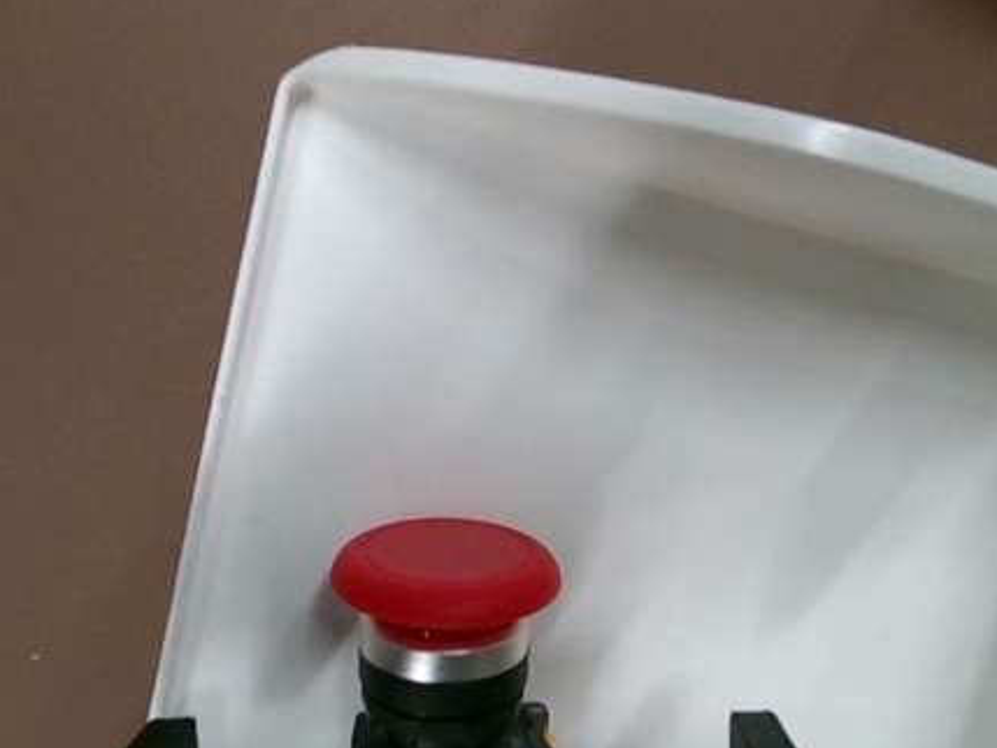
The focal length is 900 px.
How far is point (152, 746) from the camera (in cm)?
13.6
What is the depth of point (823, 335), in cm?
17.3
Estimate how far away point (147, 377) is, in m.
0.30
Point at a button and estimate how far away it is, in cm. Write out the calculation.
Location: (445, 581)
Opposite edges: (331, 584), (561, 584)
Size in the image = 561 − 331 = 230 px
True size ≈ 3.8 cm
Distance from the camera = focal length × true size / size in the image = 900 × 3.8 / 230 = 14.9 cm
